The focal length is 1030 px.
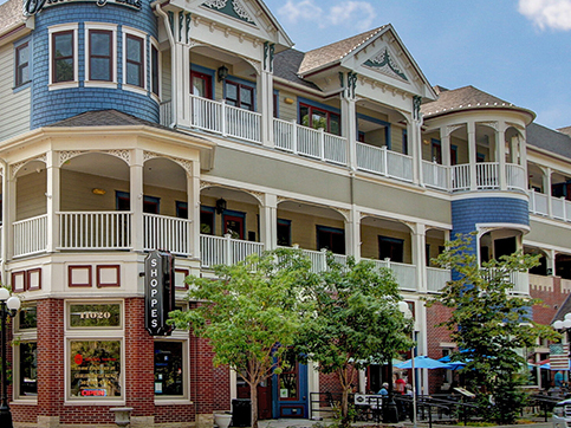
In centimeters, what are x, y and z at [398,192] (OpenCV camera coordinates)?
(376, -76, 3547)

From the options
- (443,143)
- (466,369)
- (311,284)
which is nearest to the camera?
(311,284)

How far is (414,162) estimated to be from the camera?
3635 cm

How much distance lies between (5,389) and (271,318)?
7254mm

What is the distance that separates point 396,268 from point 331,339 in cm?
1216

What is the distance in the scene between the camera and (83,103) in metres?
25.9

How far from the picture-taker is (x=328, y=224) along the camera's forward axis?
34939mm

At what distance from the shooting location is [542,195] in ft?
140

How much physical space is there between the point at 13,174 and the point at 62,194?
1489mm

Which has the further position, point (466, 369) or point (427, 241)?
point (427, 241)

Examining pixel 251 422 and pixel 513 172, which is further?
pixel 513 172

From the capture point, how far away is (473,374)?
1080 inches

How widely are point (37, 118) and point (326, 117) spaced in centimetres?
1133

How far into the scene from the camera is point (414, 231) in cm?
3612

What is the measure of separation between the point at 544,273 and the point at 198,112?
22.6 metres

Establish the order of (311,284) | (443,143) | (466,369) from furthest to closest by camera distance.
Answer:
(443,143)
(466,369)
(311,284)

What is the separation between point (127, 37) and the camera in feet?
87.7

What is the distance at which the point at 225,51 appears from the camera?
29.2m

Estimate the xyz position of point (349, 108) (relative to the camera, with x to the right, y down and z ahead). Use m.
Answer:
(2.02, -3.43, 33.56)

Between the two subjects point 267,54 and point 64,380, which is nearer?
point 64,380

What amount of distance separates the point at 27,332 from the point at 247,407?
19.1 feet

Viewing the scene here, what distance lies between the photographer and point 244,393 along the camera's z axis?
1098 inches

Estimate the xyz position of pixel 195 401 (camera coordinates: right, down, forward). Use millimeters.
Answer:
(-2274, 4681, 25932)
